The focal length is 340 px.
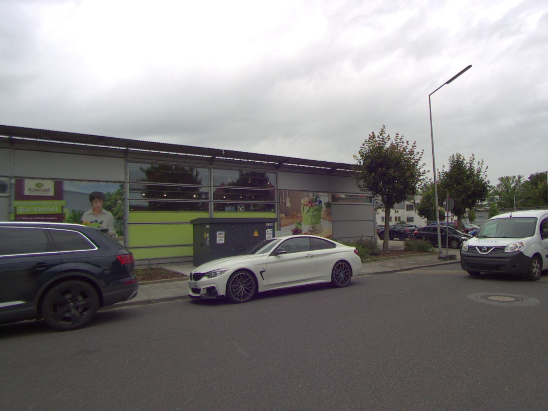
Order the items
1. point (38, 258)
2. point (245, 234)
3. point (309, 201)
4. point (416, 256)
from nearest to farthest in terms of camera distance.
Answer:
1. point (38, 258)
2. point (245, 234)
3. point (416, 256)
4. point (309, 201)

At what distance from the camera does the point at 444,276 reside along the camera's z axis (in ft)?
28.5

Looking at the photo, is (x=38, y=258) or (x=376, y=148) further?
(x=376, y=148)

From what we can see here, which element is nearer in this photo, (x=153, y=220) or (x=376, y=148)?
(x=153, y=220)

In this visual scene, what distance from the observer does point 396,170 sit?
17.6m

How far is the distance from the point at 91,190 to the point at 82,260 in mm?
9573

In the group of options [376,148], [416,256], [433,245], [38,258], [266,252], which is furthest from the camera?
[433,245]

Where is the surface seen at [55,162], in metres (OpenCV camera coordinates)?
(-8.42, -1.60, 13.68)

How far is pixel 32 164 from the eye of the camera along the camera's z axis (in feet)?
43.7

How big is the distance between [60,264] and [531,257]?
10209mm

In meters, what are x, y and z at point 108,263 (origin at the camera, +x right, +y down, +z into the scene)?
(-2.80, 0.95, 5.91)

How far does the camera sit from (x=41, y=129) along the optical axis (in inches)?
506

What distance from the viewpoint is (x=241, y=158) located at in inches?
685

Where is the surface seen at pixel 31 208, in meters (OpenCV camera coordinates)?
(-8.96, 0.11, 13.14)

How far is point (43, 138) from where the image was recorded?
13289mm

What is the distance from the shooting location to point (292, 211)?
62.2 ft

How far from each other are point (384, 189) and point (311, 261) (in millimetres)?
10888

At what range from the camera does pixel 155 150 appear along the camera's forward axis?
15278 mm

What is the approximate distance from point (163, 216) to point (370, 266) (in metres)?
9.30

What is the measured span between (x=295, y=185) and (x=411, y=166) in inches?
251

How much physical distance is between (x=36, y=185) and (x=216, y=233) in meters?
6.96

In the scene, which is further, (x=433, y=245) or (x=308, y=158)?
(x=433, y=245)

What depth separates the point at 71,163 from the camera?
45.8ft
